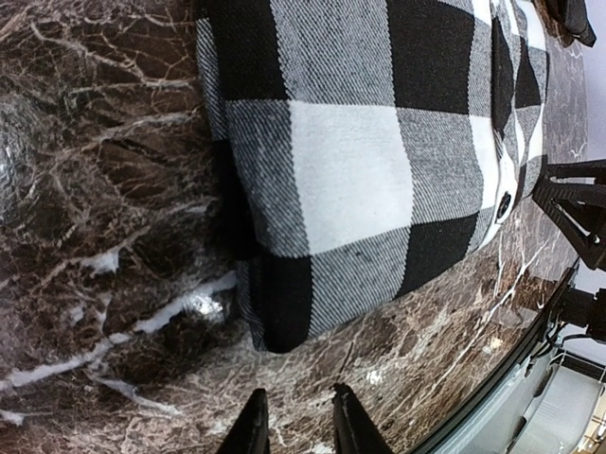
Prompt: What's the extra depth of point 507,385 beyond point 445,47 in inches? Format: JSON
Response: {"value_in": 9.5}

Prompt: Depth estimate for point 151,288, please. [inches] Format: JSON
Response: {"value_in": 3.6}

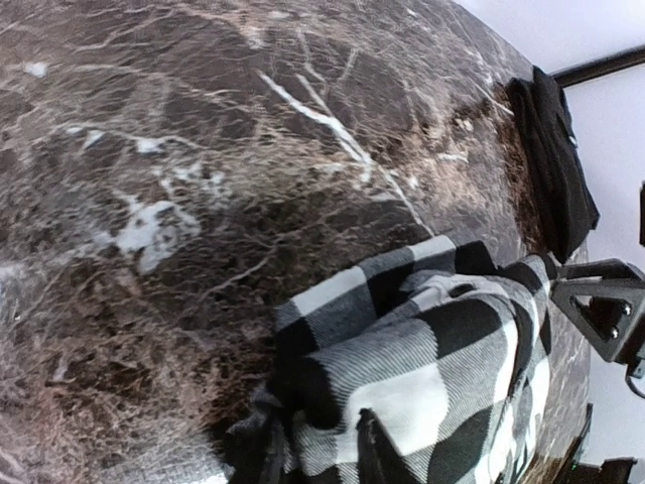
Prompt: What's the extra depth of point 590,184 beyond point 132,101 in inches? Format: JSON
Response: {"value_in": 17.1}

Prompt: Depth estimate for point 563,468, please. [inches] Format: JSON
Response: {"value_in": 16.3}

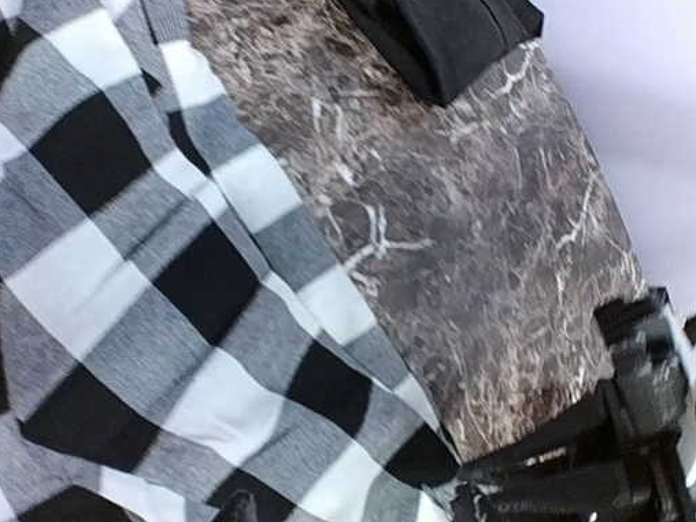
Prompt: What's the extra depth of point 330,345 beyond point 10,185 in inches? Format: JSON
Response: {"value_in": 3.0}

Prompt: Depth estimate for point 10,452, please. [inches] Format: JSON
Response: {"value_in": 5.3}

